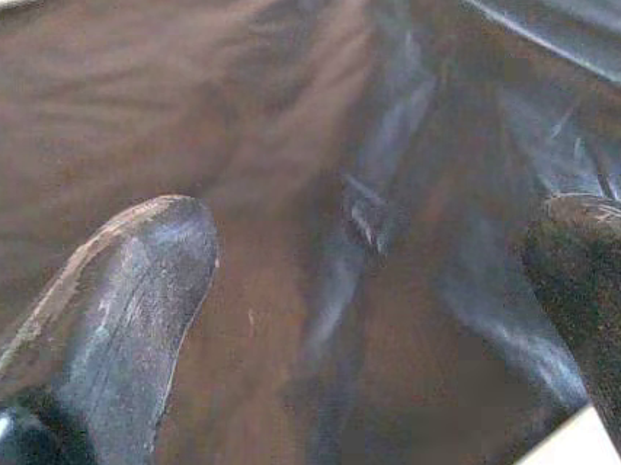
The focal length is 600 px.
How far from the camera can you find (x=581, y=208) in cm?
8.6

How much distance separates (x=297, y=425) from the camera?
18.6cm

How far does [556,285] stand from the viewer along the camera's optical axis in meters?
0.092

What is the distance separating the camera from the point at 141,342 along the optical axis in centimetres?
7.2

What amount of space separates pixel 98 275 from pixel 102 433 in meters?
0.017

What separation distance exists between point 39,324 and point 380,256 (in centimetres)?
17.6

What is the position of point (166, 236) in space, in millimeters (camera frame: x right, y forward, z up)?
(-20, 83, 0)

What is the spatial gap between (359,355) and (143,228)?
0.440 feet

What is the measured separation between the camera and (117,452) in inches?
2.64

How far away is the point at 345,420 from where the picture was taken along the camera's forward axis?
0.185m

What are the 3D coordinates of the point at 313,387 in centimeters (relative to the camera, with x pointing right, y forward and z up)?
(0.1, 19.4, -5.0)

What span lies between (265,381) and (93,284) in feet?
0.443

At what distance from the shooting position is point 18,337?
0.063 meters

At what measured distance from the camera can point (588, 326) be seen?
0.084 meters
